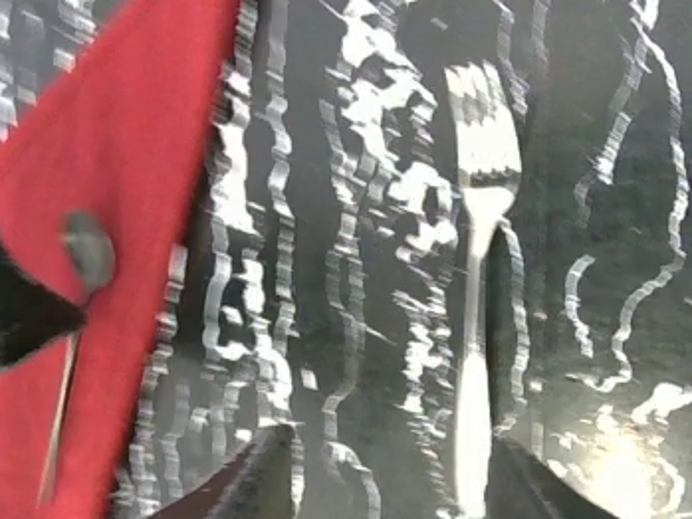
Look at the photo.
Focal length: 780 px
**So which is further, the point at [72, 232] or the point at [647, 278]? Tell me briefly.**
Probably the point at [72, 232].

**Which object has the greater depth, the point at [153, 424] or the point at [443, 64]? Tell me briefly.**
The point at [153, 424] lies farther out.

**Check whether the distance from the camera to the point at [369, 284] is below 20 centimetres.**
No.

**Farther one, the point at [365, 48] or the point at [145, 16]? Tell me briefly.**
The point at [145, 16] sits farther back.

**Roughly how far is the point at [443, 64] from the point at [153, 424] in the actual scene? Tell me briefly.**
Roughly 28.1 centimetres.

